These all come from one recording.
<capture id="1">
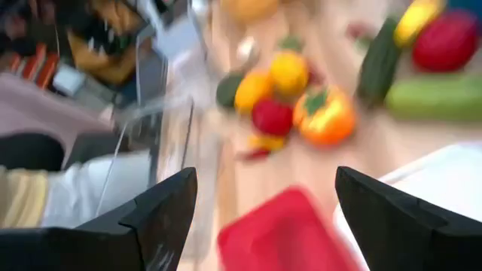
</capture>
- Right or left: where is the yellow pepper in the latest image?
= right
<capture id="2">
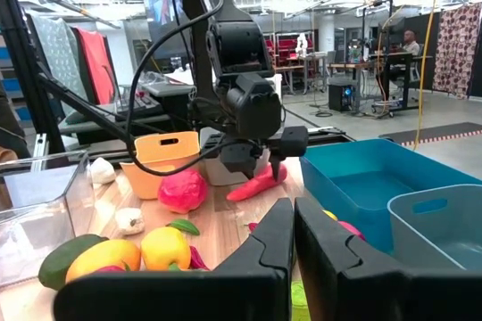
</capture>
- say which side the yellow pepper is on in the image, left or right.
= left
